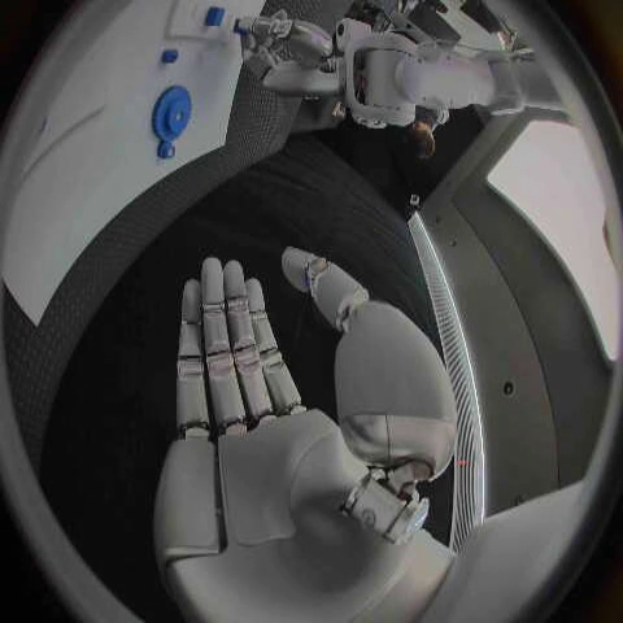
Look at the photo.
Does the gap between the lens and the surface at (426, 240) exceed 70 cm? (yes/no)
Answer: Yes.
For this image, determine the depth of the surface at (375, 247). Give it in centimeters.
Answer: About 141.2 cm.
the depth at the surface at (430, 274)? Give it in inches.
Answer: About 65.0 in.
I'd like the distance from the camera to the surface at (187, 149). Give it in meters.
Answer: About 0.178 m.
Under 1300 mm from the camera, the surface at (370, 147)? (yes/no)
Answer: No.
